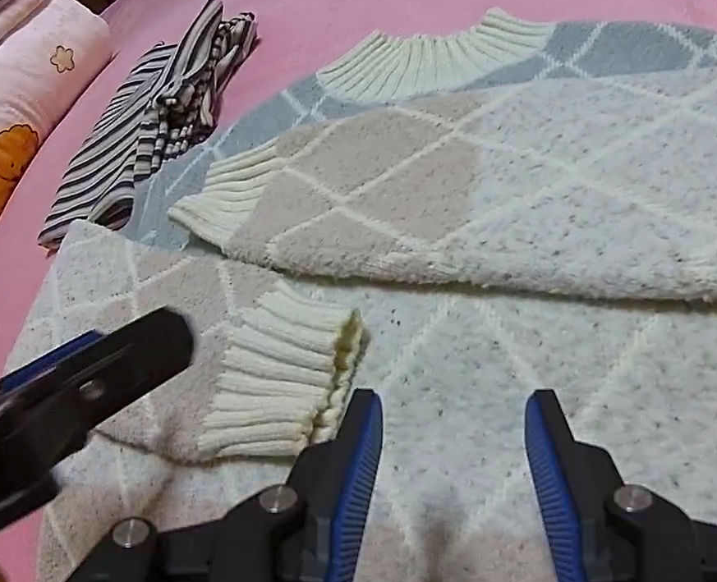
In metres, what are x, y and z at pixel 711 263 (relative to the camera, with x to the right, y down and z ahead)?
(0.126, -0.009, 0.149)

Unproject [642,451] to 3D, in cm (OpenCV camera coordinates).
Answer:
(9.0, 5.4, 13.8)

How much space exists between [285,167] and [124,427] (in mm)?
188

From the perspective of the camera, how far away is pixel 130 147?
44.4 centimetres

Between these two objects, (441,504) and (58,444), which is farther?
(441,504)

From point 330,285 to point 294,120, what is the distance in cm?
15.9

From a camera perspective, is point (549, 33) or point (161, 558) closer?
point (161, 558)

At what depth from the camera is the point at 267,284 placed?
0.869ft

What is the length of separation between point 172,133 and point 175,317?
351 millimetres

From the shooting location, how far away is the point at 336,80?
34.7 cm

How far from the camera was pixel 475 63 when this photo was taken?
292 millimetres

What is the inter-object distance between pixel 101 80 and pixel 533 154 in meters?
0.980

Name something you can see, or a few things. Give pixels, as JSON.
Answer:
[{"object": "pink pillow", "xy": [14, 132]}]

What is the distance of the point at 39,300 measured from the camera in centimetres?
34.0

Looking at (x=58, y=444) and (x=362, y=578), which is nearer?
(x=58, y=444)

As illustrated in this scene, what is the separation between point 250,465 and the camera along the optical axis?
0.712ft

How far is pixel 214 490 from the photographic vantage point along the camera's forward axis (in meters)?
0.220

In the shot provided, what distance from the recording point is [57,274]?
349mm
